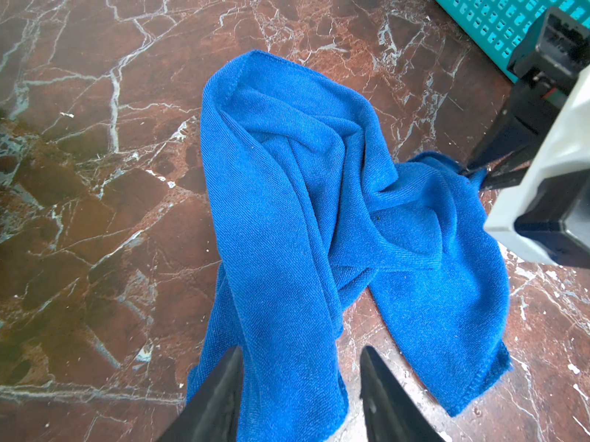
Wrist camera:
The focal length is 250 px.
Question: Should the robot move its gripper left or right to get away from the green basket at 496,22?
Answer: left

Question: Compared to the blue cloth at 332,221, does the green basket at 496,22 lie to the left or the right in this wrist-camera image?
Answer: right

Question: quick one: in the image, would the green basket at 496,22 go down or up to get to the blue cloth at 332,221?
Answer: down

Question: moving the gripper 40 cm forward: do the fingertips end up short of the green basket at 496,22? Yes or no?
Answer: no

